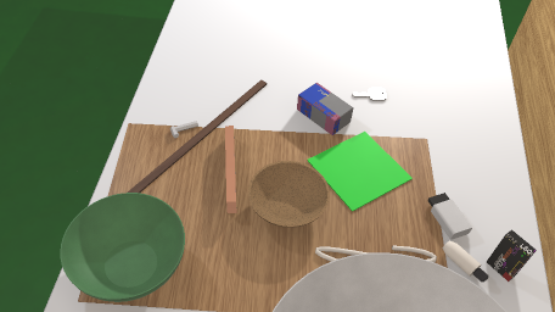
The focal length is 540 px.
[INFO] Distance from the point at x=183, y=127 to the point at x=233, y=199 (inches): 5.8 in
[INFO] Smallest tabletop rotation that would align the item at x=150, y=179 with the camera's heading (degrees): 35°
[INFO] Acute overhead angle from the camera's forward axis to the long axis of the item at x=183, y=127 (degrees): 65°
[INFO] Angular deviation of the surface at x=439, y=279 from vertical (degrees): 39°
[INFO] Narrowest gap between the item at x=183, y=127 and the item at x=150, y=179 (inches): 0.3 in
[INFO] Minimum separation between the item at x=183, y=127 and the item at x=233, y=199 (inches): 1.6 in
